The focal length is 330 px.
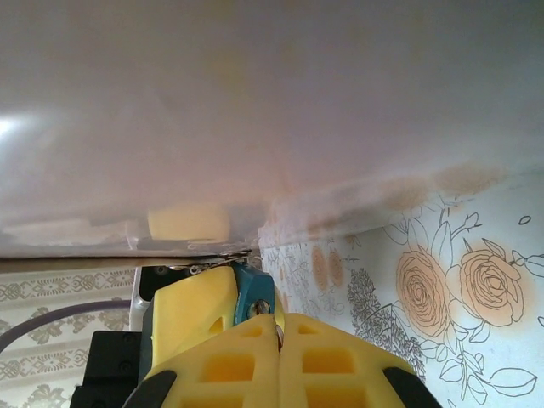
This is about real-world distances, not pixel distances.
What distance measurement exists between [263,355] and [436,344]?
10.8cm

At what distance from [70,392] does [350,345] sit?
2.501 ft

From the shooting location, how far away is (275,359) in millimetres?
67

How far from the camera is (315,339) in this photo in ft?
0.247

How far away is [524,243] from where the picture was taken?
0.325 ft

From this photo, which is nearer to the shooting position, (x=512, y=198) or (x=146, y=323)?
(x=512, y=198)

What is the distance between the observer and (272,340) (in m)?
0.075

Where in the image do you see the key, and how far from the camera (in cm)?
[280,338], 7.7 cm

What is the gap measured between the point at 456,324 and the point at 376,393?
9.4cm

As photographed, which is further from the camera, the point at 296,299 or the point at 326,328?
the point at 296,299

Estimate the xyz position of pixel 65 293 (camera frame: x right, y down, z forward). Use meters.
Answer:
(-0.416, 0.179, 0.654)

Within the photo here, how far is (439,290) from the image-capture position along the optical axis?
0.138 m

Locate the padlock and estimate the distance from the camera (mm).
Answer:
(248,291), 110 mm

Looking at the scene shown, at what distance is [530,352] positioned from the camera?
0.100 metres

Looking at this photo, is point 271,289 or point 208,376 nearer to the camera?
point 208,376

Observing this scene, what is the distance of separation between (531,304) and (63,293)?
29.91 inches

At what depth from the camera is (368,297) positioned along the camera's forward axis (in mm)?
205

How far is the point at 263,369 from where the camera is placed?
0.064 metres

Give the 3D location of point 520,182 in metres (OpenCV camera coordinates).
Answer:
(0.074, -0.006, 0.098)
